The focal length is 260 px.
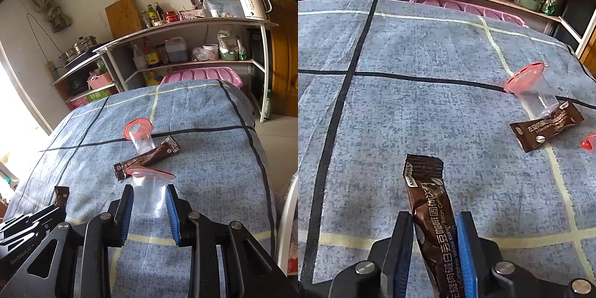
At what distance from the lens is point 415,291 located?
0.116 m

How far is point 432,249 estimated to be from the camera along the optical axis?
10.4 centimetres

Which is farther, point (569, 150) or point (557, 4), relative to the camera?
point (557, 4)

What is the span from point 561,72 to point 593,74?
1.045m

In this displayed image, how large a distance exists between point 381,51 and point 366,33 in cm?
4.9

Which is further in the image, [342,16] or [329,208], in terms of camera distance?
[342,16]

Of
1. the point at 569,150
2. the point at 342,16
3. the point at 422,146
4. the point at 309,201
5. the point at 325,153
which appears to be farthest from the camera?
the point at 342,16

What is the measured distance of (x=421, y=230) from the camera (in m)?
0.110

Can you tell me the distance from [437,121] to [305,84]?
0.123 meters

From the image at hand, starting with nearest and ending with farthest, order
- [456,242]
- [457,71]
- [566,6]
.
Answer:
1. [456,242]
2. [457,71]
3. [566,6]

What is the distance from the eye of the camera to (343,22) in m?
0.288

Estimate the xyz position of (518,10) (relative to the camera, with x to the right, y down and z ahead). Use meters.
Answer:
(0.350, -0.673, 1.078)

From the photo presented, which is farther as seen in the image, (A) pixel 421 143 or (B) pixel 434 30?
(B) pixel 434 30

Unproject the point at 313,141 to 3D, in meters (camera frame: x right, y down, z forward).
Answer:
(-0.092, -0.005, 0.160)

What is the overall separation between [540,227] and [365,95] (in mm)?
169

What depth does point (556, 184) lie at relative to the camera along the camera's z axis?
0.182 m

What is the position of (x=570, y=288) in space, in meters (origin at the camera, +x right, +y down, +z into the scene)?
(0.038, 0.042, 0.063)

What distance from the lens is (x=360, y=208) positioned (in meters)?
0.138

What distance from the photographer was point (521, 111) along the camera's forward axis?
232 mm

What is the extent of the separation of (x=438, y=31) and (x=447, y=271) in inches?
11.71

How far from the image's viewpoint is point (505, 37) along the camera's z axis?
348mm

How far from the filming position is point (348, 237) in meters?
0.126

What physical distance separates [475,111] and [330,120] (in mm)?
120
